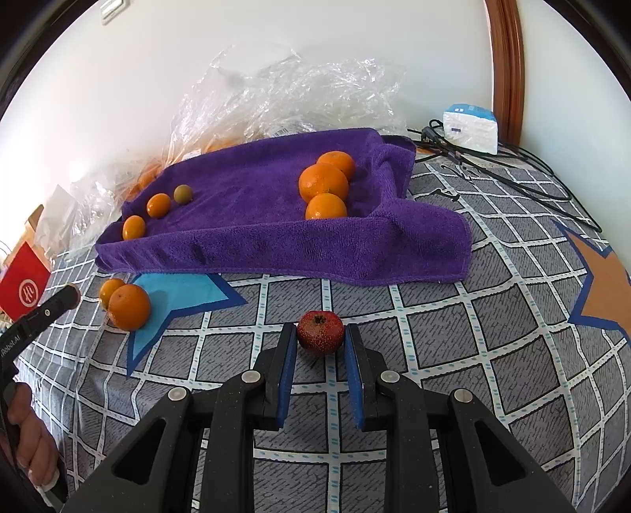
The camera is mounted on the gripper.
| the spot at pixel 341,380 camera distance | 11 centimeters |
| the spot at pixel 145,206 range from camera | 27 centimeters |
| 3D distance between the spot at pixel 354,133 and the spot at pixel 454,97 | 31 centimeters |
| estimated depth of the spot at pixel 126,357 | 13 centimeters |
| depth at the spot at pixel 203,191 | 29 centimeters |
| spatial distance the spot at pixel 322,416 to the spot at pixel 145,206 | 34 centimeters |
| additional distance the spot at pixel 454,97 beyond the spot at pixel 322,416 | 25 centimeters |
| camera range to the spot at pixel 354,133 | 27 centimeters |
